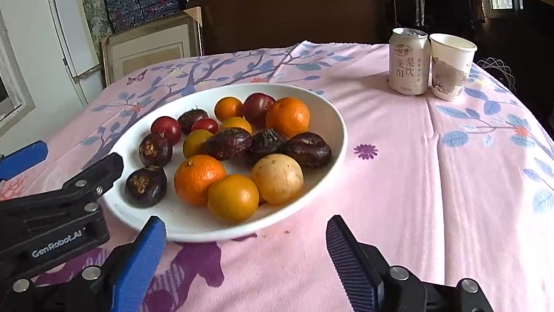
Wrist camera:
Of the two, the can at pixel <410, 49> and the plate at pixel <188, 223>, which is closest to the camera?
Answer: The plate
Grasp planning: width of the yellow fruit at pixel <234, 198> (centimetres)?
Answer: About 3.8cm
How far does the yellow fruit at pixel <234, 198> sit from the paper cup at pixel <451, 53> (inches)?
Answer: About 12.6in
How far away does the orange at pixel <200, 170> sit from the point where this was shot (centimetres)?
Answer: About 21.2cm
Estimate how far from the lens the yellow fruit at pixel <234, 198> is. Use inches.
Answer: About 7.4in
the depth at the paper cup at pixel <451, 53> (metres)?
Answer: About 0.253m
